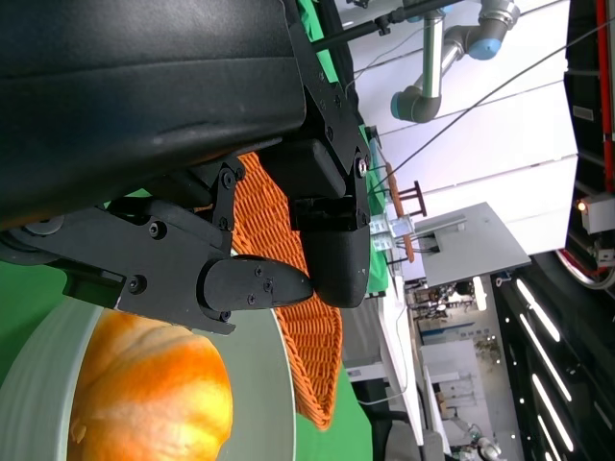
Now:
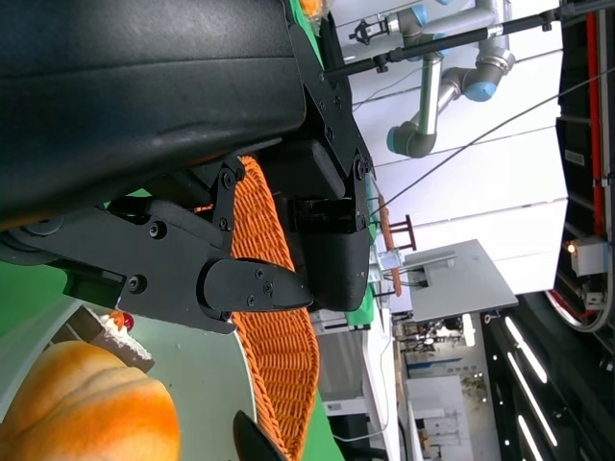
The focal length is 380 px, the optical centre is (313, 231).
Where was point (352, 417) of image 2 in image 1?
[371, 382]
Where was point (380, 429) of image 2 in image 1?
[399, 392]
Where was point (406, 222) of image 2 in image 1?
[415, 188]
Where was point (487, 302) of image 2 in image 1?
[499, 263]
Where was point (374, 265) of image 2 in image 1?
[386, 233]
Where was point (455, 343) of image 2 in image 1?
[467, 308]
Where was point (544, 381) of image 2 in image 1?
[557, 340]
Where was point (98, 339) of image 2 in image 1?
hidden
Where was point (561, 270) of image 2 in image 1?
[572, 228]
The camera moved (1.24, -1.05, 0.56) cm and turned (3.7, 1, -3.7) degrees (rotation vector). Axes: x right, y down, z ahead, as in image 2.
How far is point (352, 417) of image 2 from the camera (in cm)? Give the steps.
Same point in image 1: (371, 382)
Lens distortion: small
Without the rotation = (371, 382) rotated by (-3.7, -1, 3.7) degrees = (355, 414)
Disparity in x = 355 − 352 = 3 px, too small to triangulate
Depth by eye ≈ 145.3 cm
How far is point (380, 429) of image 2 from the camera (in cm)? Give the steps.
Same point in image 1: (399, 392)
Lens distortion: small
Without the rotation = (399, 392) rotated by (-3.7, -1, 3.7) degrees = (383, 426)
Disparity in x = 383 − 380 = 3 px, too small to triangulate
Depth by eye ≈ 122.7 cm
